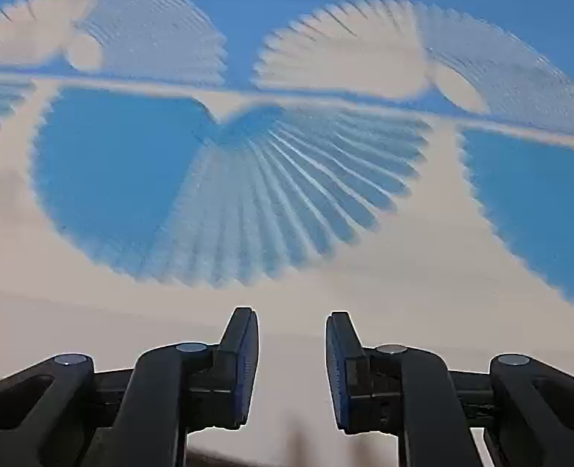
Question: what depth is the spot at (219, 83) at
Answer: Estimated at 38.1 cm.

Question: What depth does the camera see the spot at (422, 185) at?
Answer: The depth is 32.6 cm.

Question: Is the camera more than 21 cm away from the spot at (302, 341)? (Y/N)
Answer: Y

